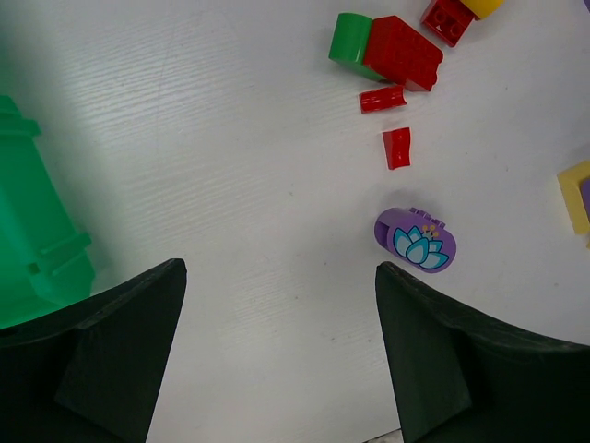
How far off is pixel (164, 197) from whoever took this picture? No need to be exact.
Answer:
11 in
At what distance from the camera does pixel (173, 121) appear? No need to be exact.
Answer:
11 in
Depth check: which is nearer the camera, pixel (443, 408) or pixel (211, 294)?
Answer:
Pixel (443, 408)
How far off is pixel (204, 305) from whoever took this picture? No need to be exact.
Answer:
12 in
